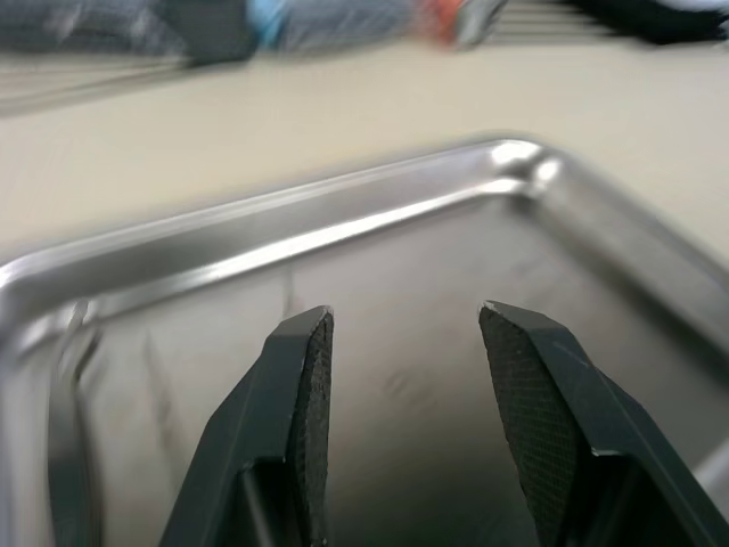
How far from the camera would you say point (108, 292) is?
0.181 m

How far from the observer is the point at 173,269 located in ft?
0.619

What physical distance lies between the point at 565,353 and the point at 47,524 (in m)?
0.148

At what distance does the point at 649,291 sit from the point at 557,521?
0.193 m

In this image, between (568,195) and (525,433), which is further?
(568,195)

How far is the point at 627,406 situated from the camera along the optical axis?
6.4 cm

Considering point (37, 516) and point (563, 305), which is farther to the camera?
point (563, 305)

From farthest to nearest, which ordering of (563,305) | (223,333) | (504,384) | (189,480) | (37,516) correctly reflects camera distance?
1. (563,305)
2. (223,333)
3. (37,516)
4. (504,384)
5. (189,480)

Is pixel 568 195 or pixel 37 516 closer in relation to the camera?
pixel 37 516

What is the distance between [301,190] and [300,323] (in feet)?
0.430

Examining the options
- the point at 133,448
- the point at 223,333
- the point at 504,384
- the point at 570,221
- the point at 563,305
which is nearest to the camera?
the point at 504,384

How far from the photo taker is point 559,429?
0.064 metres

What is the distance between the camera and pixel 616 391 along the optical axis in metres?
0.065

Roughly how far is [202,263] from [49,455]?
0.087 metres

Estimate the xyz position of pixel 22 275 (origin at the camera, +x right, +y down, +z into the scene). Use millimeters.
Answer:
(-127, 1, 164)

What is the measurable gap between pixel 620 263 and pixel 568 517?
0.202 metres

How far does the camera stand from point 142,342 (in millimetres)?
179

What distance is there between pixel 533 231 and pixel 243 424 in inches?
9.10

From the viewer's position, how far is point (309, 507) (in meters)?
0.061

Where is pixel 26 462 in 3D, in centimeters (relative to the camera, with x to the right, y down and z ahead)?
(-10.2, 5.8, 13.3)

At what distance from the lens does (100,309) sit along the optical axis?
0.172 m

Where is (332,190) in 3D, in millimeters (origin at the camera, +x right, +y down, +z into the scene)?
(-16, -39, 218)

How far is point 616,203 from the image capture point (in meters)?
0.243
